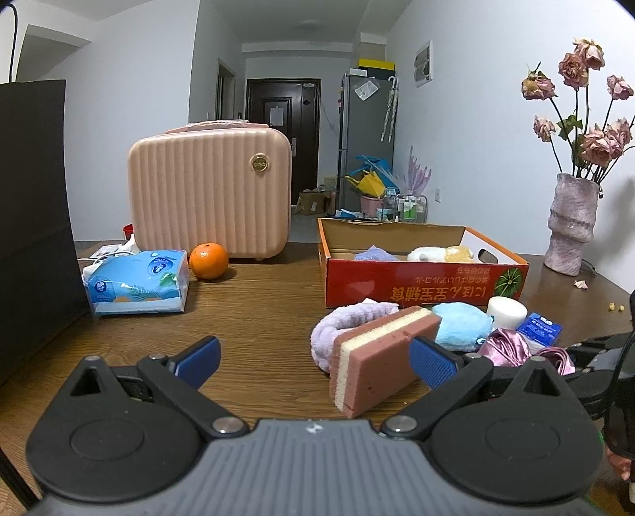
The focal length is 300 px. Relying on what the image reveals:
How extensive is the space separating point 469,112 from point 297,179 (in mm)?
3656

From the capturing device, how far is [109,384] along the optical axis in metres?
0.067

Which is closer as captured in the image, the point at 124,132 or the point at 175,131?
the point at 175,131

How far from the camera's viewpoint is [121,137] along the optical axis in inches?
89.65

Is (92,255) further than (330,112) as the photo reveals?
No

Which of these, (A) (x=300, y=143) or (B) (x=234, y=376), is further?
(A) (x=300, y=143)

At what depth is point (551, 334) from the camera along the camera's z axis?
11.17 inches

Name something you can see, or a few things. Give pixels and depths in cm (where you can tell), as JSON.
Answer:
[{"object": "vase", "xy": [572, 224]}, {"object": "pink suitcase", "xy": [209, 193], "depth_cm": 47.7}]

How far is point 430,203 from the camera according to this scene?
1.998 metres

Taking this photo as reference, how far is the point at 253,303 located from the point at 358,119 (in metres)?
2.901

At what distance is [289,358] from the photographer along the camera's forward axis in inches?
11.80

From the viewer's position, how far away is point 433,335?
24.4 cm

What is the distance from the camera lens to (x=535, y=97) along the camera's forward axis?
1.155ft

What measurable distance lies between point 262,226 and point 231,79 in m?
3.993

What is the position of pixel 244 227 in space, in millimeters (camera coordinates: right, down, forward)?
(-124, -67, 504)

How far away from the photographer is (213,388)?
9.78 inches

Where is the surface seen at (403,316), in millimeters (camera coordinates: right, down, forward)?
(76, 44, 250)

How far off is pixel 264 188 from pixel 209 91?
3.026 m
